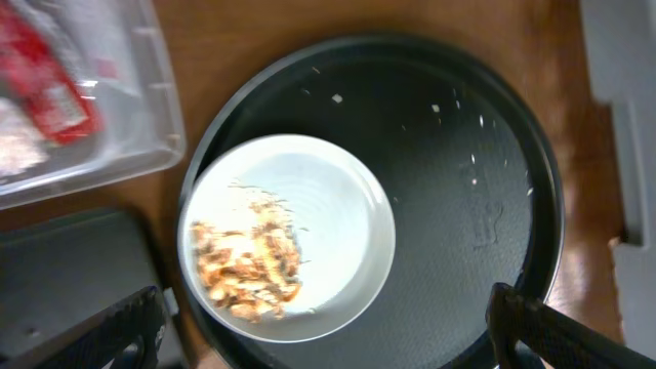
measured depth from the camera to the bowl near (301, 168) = 30.5 centimeters
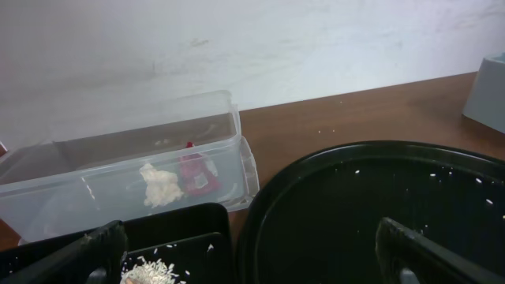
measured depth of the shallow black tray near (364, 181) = 34.8 centimeters
